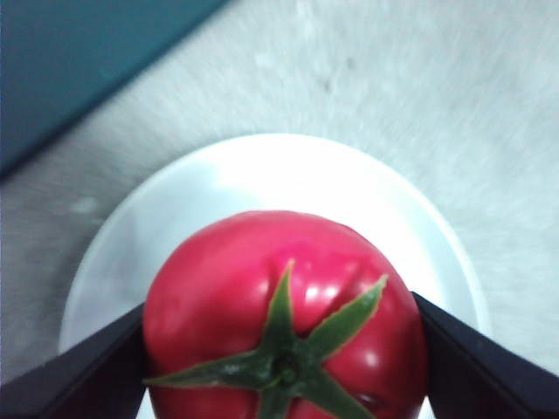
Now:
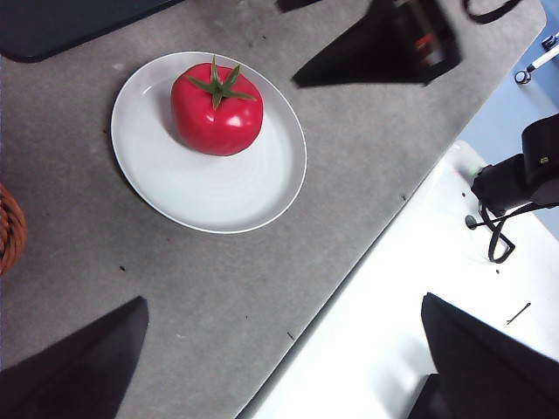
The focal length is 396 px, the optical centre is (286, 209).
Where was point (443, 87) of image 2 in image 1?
out of view
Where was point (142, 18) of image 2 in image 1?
[122, 91]
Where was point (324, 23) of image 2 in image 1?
[454, 3]
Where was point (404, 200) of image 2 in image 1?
out of view
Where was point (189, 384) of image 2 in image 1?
out of view
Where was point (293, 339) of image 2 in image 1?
out of view
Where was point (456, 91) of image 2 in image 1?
out of view
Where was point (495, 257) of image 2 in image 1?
out of view
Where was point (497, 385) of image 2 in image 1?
on the gripper
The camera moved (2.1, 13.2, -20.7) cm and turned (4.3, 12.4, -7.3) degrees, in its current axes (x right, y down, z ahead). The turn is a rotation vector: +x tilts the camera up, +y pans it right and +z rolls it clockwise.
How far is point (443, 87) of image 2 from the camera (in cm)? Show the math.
Same point in image 1: out of view, so can't triangulate
Depth by eye ≈ 57.8 cm
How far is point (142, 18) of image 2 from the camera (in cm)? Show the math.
Same point in image 1: (122, 91)
Lens distortion: small
Corrected for the turn = (122, 91) rotated by (-4.3, -12.4, 7.3) degrees = (33, 83)
Disparity in x = 33 - 142 = -109 px
Pixels from centre = 33 - 286 = -253 px
Depth = (focal length * move right - pixels from centre * move ahead) / disparity = (396 * 2.1 - (-253) * (-20.7)) / (-109) = (831.6 - 5237.1) / (-109) = -4405.5 / (-109) = 40.4 cm
